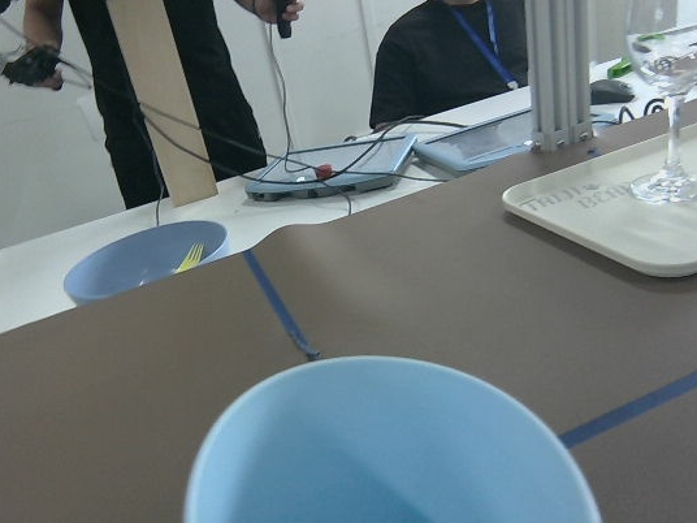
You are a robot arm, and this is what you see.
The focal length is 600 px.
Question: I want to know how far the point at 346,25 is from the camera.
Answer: From the lens, the point at 346,25 is about 248.4 cm away.

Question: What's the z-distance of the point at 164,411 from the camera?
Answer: Along the camera's viewing axis, the point at 164,411 is 41.6 cm out.

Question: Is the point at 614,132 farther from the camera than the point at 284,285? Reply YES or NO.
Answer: YES

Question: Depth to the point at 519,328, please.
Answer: By my estimate, the point at 519,328 is 42.2 cm from the camera.

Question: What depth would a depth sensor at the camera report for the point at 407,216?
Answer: The point at 407,216 appears at a camera distance of 63.8 cm.

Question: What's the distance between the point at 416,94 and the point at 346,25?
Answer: The segment joining the point at 416,94 and the point at 346,25 has a length of 108.6 cm.

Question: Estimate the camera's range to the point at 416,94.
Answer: The point at 416,94 appears at a camera distance of 156.3 cm.

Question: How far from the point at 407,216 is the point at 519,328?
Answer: The distance separating the point at 519,328 and the point at 407,216 is roughly 24.2 cm.

